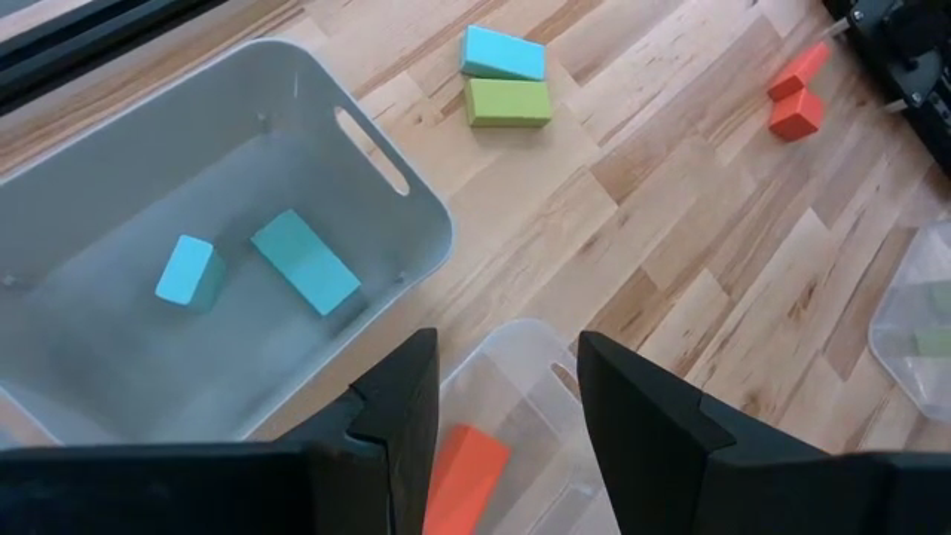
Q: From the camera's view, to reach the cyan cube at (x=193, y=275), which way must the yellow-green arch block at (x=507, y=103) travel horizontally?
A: Left
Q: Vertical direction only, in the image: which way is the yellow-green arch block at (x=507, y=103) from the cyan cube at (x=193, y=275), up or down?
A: Up
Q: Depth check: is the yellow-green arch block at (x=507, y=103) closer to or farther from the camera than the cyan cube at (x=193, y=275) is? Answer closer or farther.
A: Farther
